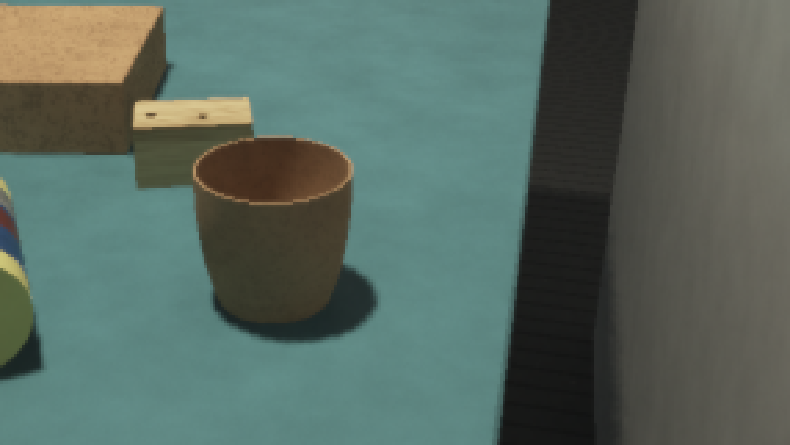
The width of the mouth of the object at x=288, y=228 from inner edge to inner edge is 6.5 centimetres.
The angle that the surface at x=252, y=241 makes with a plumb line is 3°.
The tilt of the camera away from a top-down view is 62°.
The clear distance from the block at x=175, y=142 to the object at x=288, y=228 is 8.1 centimetres.
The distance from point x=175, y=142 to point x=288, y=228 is 15.6 centimetres.
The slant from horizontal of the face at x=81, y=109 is 90°.
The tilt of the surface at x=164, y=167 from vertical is 0°.
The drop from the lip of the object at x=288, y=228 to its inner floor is 5.4 centimetres.
